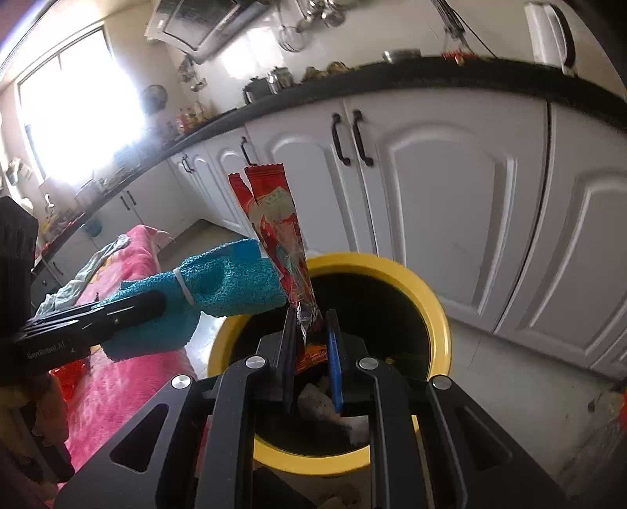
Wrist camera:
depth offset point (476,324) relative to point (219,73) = -76.5 centimetres
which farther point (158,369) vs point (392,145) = Point (392,145)
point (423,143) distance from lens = 36.7 centimetres
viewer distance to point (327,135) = 50.6 centimetres
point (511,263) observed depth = 36.8 centimetres
